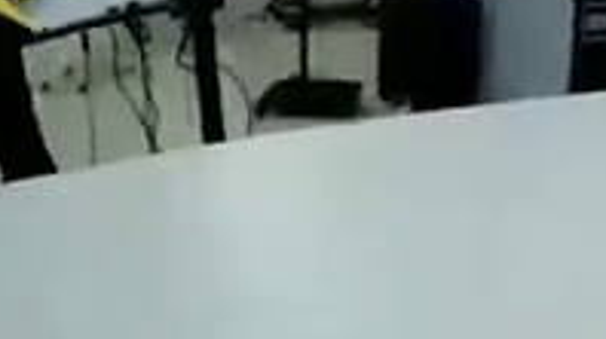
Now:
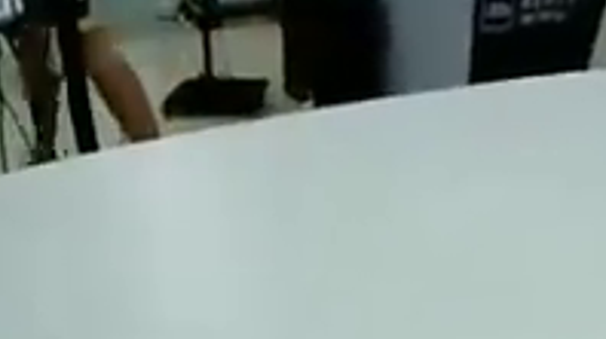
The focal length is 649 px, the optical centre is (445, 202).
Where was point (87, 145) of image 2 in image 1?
[216, 135]
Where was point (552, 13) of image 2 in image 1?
out of view
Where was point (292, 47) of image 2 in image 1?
[388, 51]
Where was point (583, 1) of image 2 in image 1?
out of view
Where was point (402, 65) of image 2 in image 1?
[502, 73]
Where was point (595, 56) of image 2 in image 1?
out of view
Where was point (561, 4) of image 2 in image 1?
out of view
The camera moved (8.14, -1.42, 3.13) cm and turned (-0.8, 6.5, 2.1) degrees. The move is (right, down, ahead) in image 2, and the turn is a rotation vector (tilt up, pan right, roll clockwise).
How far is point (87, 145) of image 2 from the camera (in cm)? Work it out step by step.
Same point in image 1: (216, 135)
Lens distortion: too large to triangulate
Depth ~ 87.7 cm
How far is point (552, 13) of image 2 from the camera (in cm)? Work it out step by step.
Same point in image 1: out of view, so can't triangulate
Depth ~ 221.3 cm
